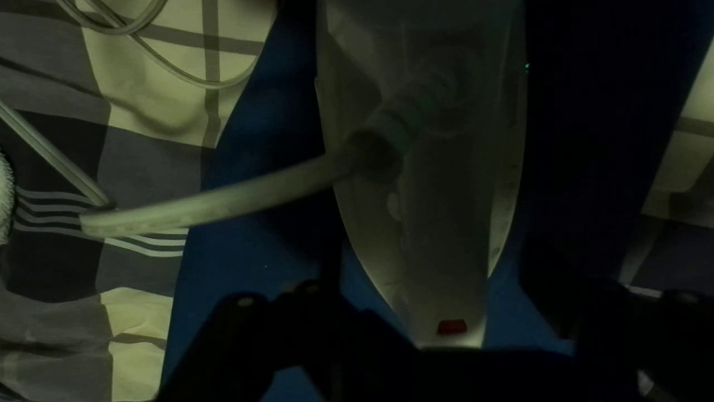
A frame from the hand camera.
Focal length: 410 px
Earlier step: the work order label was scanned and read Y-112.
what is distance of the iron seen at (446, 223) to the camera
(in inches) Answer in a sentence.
The distance from the camera to the iron seen at (446, 223) is 5.6 inches.
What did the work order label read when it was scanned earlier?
The work order label read Y-112.
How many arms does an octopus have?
Eight arms.
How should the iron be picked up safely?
By the handle, avoiding the soleplate.
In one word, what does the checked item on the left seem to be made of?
Fabric
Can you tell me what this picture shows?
A dim close-up of a pale clothes iron with a thick cord, lying on dark blue fabric with checked cloth on either side and dark gripper parts at the bottom.
